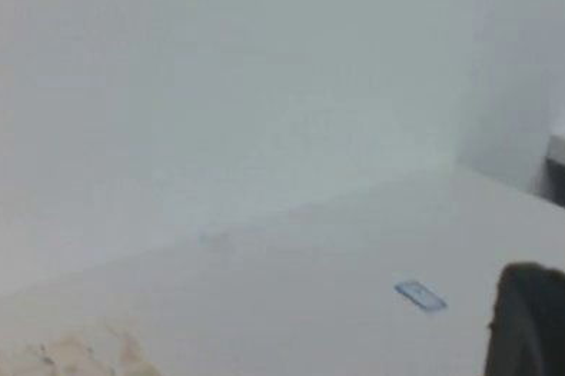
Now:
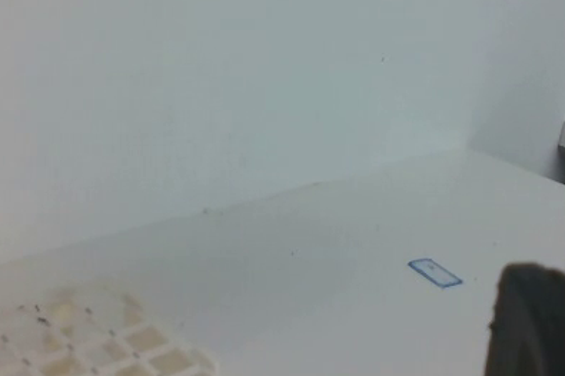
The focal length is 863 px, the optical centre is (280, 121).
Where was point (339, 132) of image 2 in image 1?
[328, 160]
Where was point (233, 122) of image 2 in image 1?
[224, 158]
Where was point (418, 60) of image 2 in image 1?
[403, 88]
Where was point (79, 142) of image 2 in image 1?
[76, 186]
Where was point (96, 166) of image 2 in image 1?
[93, 208]
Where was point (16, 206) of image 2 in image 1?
[18, 250]
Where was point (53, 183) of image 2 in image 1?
[53, 226]
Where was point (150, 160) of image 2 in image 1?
[145, 199]
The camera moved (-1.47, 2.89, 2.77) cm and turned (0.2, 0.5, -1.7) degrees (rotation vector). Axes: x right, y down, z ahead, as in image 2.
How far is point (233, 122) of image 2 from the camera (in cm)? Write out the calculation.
Same point in image 1: (224, 158)
Lens distortion: small
Without the rotation = (224, 158) rotated by (-0.2, -0.5, 1.7) degrees = (215, 159)
Disparity in y = 159 − 122 = 37 px
Pixels from centre = 159 − 121 = 38 px
Depth = (focal length × move down − pixels from centre × move ahead) / disparity = (863 × 2.89 − 38 × 2.77) / 37 = (2494.07 − 105.26) / 37 = 2388.81 / 37 = 64.6 cm
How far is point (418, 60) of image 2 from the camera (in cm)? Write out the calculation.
Same point in image 1: (403, 88)
Lens distortion: small
Without the rotation = (403, 88) rotated by (-0.2, -0.5, 1.7) degrees = (396, 95)
Disparity in y = 95 − 60 = 35 px
Pixels from centre = 95 − 121 = -26 px
Depth = (focal length × move down − pixels from centre × move ahead) / disparity = (863 × 2.89 − (-26) × 2.77) / 35 = (2494.07 − (-72.02)) / 35 = 2566.09 / 35 = 73.3 cm
